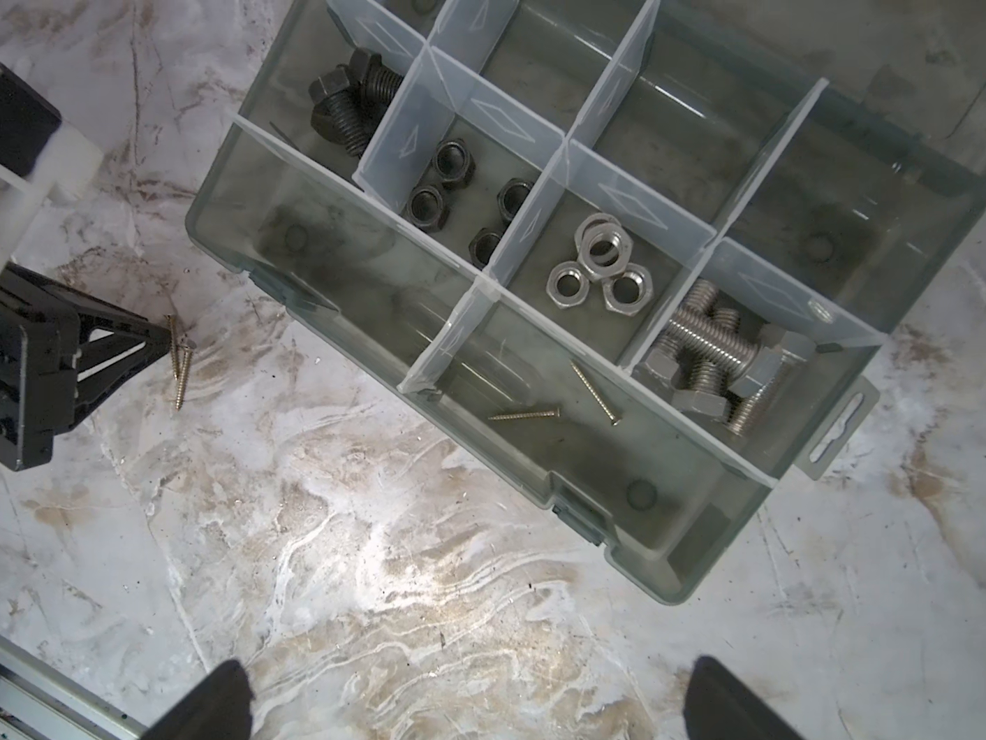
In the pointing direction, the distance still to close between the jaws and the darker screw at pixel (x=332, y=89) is 20.8 centimetres.
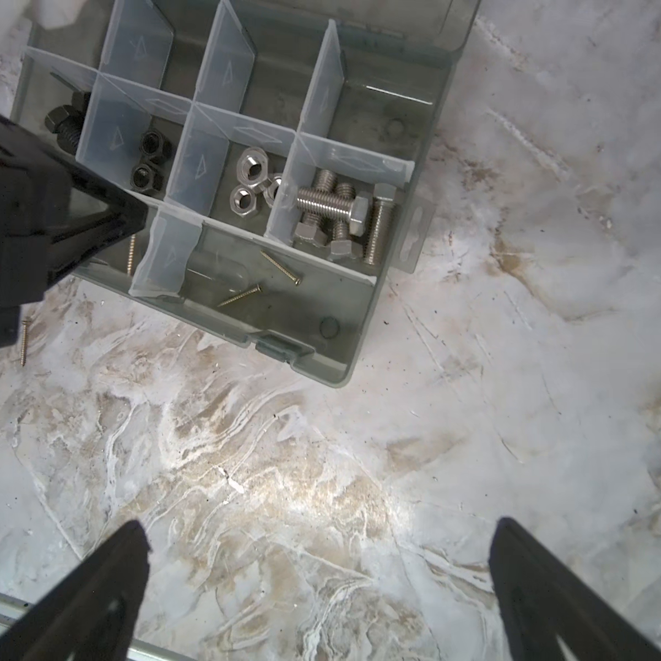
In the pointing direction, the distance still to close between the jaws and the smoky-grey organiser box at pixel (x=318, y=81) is 20.1 centimetres.
